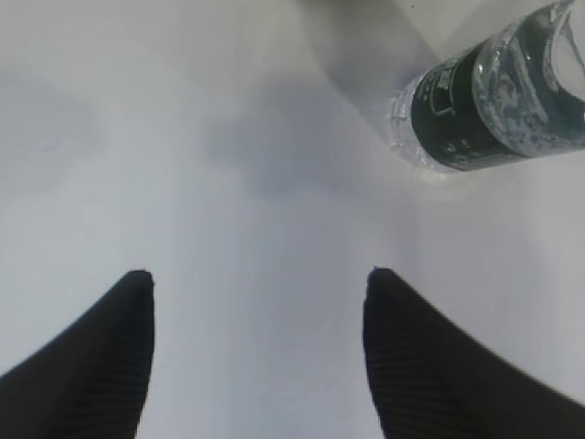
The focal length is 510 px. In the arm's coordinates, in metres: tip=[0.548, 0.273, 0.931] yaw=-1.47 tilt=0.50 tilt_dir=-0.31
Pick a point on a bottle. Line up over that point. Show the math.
Bottle: at (502, 104)
Spot straight below the gripper: (197, 257)
Error right in the image ≈ 0.105 m
Error up in the image ≈ 0.064 m
Image right, in the arm's axes = (cos(yaw), sin(yaw)) = (cos(-1.47), sin(-1.47)) = (0.101, -0.995)
Image up, in the arm's axes = (-sin(yaw), cos(yaw)) = (0.995, 0.101)
Move = error right × image right + error up × image up = 0.105 × (0.101, -0.995) + 0.064 × (0.995, 0.101) = (0.074, -0.098) m
New position = tip + move = (0.548, 0.273) + (0.074, -0.098) = (0.622, 0.175) m
Distance to move = √(0.074² + (-0.098)²) = 0.123 m
Lined up before the move (within 0.02 m)? 0.123 ≥ 0.02, so no
